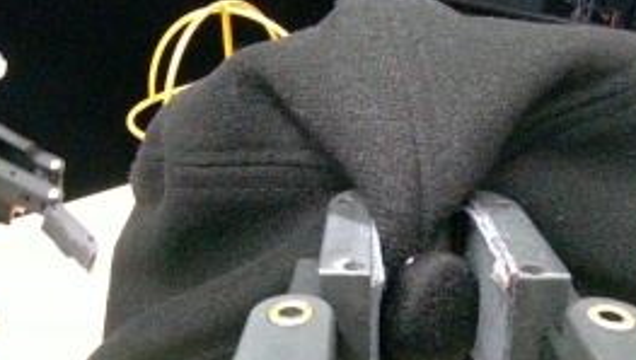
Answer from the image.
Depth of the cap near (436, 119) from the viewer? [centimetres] 9.7 cm or so.
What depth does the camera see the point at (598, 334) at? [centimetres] Depth: 6.3 cm.
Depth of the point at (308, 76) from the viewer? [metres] Roughly 0.108 m from the viewpoint.
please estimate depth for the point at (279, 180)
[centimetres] About 11.3 cm from the camera.
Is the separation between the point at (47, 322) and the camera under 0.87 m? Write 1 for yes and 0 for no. 1
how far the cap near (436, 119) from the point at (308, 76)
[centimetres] It's about 2.8 cm.
